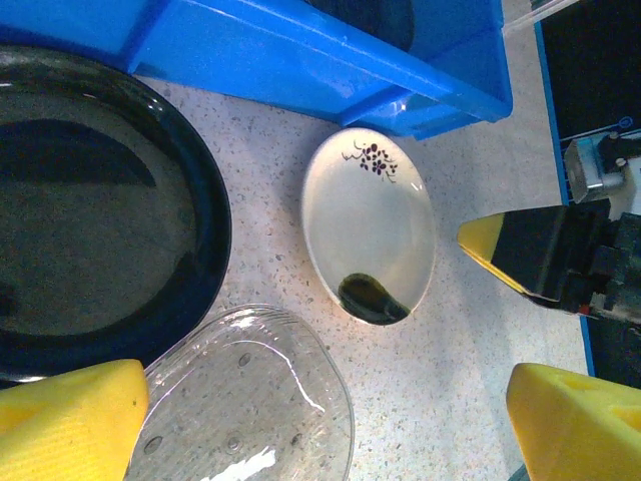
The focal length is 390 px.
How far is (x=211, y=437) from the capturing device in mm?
213

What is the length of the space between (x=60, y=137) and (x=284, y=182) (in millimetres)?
132

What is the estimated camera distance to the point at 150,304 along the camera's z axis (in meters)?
0.193

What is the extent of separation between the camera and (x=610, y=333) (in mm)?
649

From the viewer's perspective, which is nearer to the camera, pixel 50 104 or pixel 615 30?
pixel 50 104

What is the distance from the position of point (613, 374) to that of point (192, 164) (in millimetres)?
759

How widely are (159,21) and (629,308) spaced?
0.985ft

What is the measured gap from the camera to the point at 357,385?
0.946ft

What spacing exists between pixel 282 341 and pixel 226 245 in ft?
0.254

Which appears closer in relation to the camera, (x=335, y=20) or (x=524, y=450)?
(x=524, y=450)

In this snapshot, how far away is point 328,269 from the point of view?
0.927 feet

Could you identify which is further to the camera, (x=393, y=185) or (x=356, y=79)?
(x=393, y=185)

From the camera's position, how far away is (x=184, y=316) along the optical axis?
0.196 metres

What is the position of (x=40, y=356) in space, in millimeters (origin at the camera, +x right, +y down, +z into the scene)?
(-115, 48, 158)

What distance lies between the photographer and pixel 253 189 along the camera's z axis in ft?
0.825

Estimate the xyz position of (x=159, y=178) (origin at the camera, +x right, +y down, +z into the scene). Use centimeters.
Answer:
(-8.5, -3.2, 20.5)

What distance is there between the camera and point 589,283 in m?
0.242
